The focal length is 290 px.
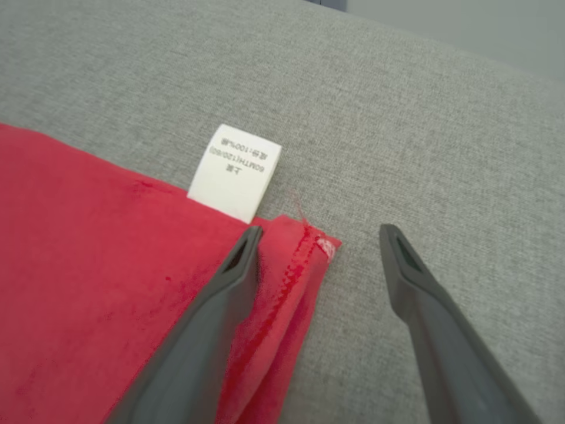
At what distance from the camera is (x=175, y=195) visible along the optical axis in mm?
119

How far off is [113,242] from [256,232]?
5.2 centimetres

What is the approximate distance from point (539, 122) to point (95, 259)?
229 mm

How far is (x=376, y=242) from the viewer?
0.381 ft

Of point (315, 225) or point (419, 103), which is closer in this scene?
point (315, 225)

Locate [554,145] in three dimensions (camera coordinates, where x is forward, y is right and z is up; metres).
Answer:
(0.143, 0.149, 0.037)

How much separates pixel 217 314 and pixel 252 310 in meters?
0.02

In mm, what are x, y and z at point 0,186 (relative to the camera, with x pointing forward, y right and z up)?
(116, -107, 10)

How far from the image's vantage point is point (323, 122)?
0.14 meters

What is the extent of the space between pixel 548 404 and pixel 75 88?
245 millimetres

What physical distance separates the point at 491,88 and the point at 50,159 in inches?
9.05

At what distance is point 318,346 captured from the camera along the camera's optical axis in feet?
0.33

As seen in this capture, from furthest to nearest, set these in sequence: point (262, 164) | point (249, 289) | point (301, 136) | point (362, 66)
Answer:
1. point (362, 66)
2. point (301, 136)
3. point (262, 164)
4. point (249, 289)

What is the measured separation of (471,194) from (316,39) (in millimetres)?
129

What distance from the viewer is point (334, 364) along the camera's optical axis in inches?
3.88

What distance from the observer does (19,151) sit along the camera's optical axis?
12.2cm

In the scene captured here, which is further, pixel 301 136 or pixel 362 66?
pixel 362 66

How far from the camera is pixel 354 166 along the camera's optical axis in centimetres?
13.2

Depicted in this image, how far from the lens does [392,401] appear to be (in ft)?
0.31

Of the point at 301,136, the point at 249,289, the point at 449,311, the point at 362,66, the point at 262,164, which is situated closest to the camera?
the point at 449,311

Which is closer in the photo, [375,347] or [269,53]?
[375,347]

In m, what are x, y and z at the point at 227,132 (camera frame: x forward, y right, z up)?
(0.119, -0.022, 0.032)

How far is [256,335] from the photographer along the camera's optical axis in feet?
0.30
